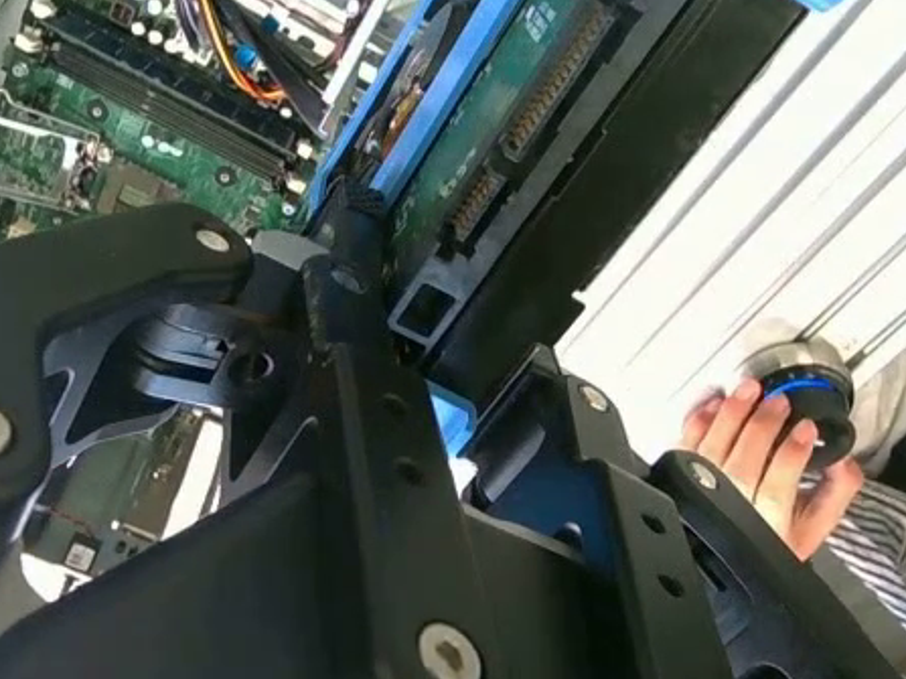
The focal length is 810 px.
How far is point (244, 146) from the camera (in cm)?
42.6
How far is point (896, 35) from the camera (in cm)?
39.4
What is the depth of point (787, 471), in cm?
45.7
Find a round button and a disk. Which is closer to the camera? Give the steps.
Round button: pixel (801, 398), depth ≈ 47.1 cm
Disk: pixel (538, 90), depth ≈ 11.8 cm
Depths: 11.8 < 47.1
Answer: disk
